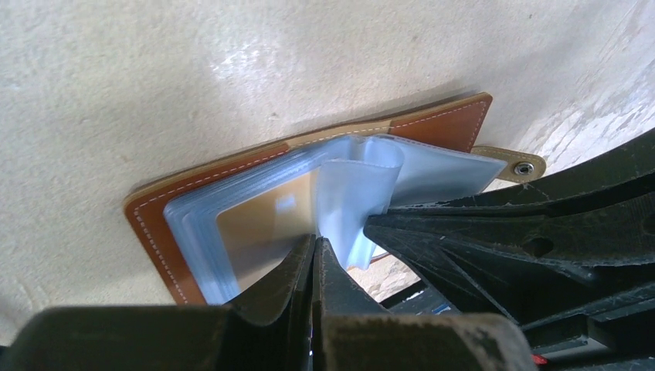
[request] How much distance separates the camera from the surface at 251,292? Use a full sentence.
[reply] From the viewpoint of this photo, the surface at 251,292 is 8.4 cm away.
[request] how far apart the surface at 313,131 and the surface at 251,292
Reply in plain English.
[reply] Straight-line distance, the surface at 313,131 to the surface at 251,292: 6.6 cm.
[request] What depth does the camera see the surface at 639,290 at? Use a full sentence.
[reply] Relative to the camera, the surface at 639,290 sits at a depth of 9.9 cm.
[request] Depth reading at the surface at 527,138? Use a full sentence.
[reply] The estimated depth of the surface at 527,138 from the camera is 22.3 cm.
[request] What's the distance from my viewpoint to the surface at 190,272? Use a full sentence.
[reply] The distance from the camera to the surface at 190,272 comes out to 13.3 cm.
